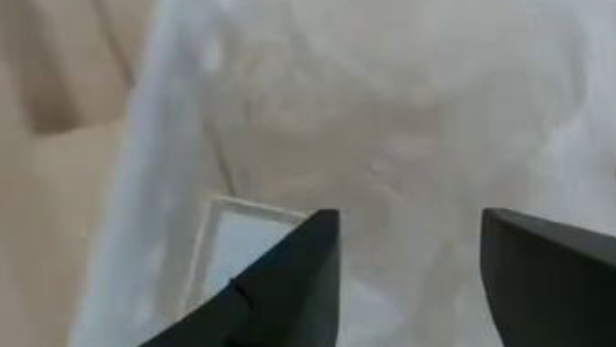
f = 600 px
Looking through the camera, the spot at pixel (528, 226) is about 9.1 cm away.
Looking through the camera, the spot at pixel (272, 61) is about 12.6 cm away.
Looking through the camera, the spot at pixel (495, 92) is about 13.9 cm away.
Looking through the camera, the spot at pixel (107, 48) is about 11.9 cm away.
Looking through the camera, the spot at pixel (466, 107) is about 13.8 cm away.
